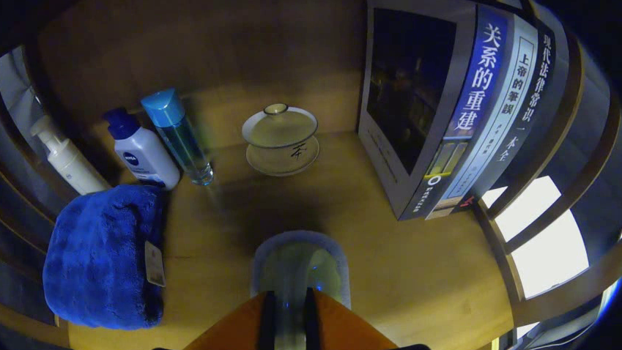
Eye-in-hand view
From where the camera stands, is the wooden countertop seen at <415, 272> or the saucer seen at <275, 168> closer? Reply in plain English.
The nearer one is the wooden countertop.
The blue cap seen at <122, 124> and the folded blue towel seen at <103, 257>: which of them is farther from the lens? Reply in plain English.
The blue cap is further.
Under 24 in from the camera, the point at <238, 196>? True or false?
true
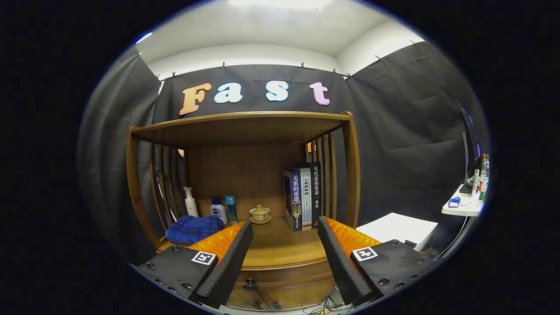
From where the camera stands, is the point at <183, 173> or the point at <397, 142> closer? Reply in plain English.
The nearer one is the point at <183, 173>.
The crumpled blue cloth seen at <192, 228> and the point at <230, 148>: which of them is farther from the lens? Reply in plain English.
The point at <230, 148> is further.
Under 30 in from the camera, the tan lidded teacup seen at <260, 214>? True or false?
true
